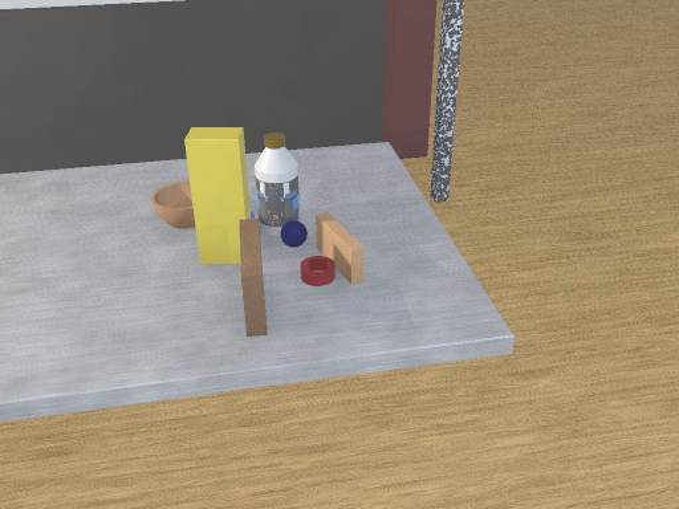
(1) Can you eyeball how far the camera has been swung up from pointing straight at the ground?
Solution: 59 degrees
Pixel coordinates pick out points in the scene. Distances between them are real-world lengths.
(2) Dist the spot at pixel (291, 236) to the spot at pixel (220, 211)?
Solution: 11.3 cm
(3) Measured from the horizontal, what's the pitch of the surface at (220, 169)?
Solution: 90 degrees
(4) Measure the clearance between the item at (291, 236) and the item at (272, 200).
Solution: 1.5 cm
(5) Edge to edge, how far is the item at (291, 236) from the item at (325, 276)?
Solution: 4.8 cm
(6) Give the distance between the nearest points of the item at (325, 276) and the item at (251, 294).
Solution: 5.2 cm
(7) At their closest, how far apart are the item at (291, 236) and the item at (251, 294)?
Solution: 6.9 cm
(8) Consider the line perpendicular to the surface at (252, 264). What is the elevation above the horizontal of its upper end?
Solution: 90 degrees
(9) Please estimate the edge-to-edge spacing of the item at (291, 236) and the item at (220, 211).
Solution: 4.1 cm
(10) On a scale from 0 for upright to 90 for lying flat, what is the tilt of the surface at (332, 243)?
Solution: 1 degree
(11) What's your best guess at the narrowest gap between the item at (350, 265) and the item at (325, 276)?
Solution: 0.7 cm
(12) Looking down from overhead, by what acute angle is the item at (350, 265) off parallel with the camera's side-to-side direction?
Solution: 63 degrees
